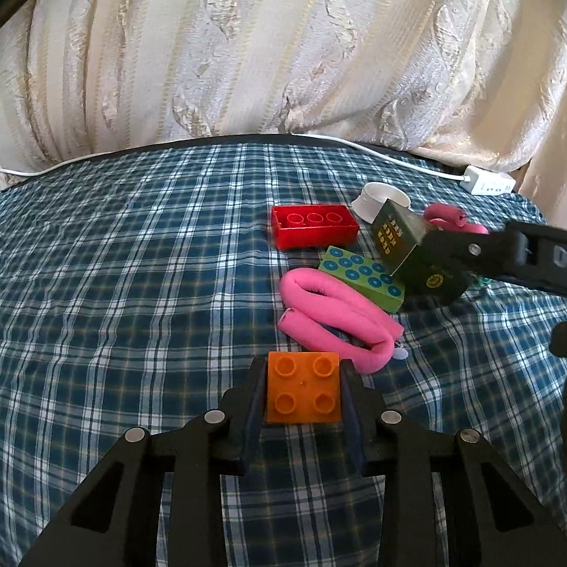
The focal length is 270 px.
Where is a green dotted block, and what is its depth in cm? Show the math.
Position in the image: (356, 270)
Edge pixels: (326, 251), (403, 299)
Size in pixels = √((403 − 326)² + (299 − 251)²) = 91 px
Physical size ≈ 6.2 cm
Distance = focal length × physical size / size in pixels = 270 × 6.2 / 91 = 18.4 cm
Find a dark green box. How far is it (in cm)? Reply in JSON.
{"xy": [398, 229], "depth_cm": 17.0}
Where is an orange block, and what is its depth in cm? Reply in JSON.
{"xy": [303, 380], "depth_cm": 10.8}
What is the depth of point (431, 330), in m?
0.169
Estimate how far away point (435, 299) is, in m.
0.191
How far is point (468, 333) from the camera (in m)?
0.166
